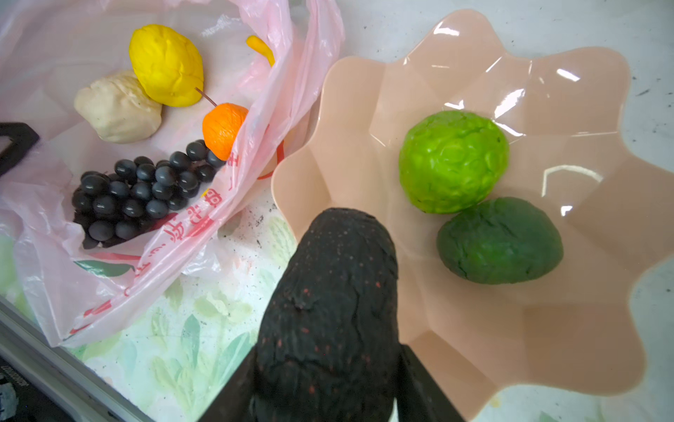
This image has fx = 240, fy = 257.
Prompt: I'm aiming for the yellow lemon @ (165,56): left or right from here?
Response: left

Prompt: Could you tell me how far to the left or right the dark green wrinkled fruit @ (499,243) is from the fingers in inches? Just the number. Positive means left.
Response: -4.2

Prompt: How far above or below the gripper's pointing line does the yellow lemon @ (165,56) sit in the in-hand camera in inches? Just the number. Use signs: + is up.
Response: 4.8

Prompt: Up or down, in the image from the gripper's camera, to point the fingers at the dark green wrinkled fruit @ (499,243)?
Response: up

